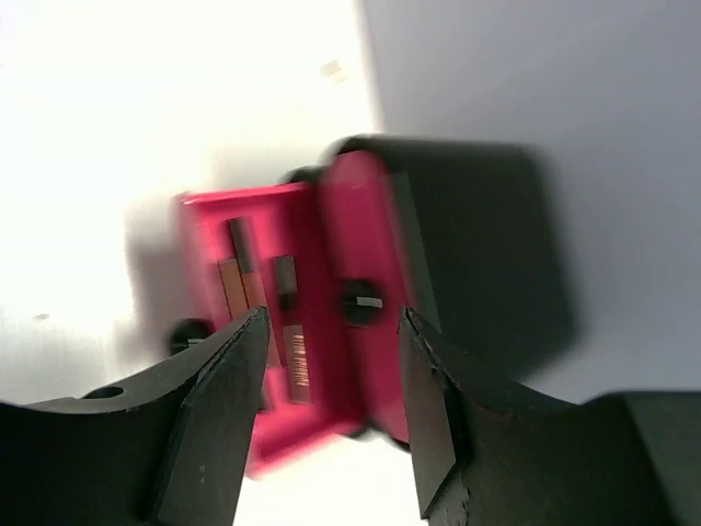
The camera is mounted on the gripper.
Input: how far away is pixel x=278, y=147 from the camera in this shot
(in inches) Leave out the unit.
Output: 16.4
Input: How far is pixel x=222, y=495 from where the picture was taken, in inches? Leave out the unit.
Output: 3.9
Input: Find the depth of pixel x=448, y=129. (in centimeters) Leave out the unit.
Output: 43.7
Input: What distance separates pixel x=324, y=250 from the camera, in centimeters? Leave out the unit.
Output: 28.8
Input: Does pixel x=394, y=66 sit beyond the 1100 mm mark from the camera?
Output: no
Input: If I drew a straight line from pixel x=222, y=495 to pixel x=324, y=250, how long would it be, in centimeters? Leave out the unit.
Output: 20.1
